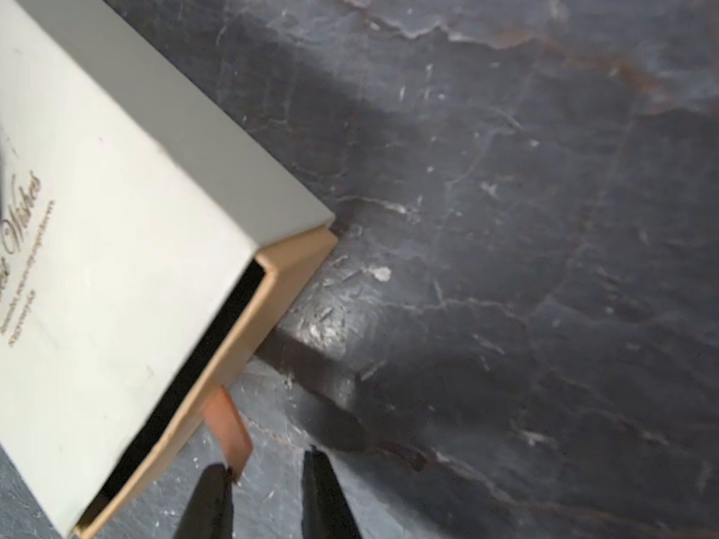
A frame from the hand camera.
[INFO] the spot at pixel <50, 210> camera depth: 3.2 in
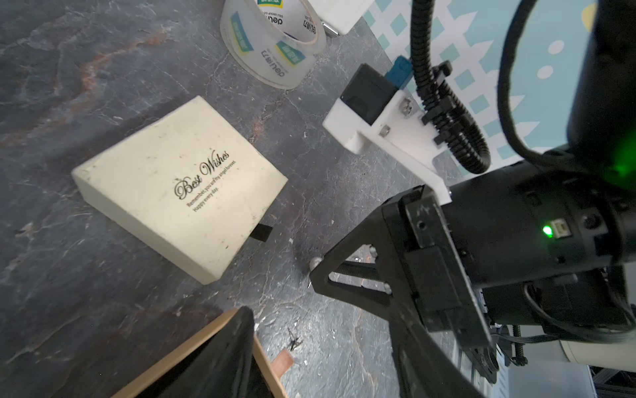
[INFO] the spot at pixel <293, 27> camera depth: 10.4 in
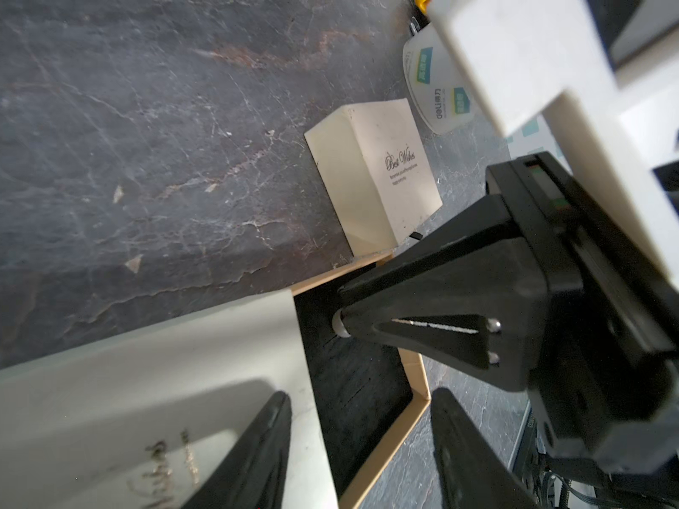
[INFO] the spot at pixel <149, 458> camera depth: 2.9 in
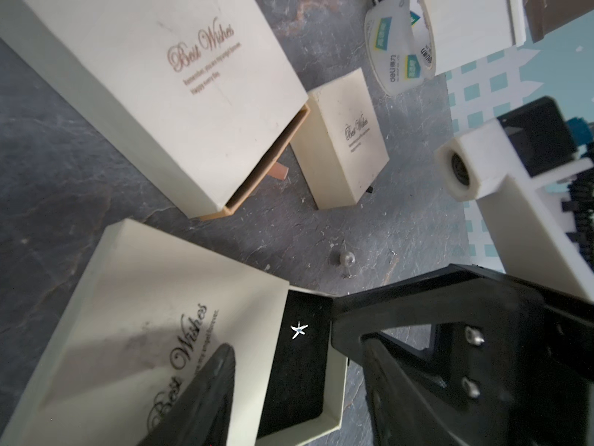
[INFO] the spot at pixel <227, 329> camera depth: 4.0 in
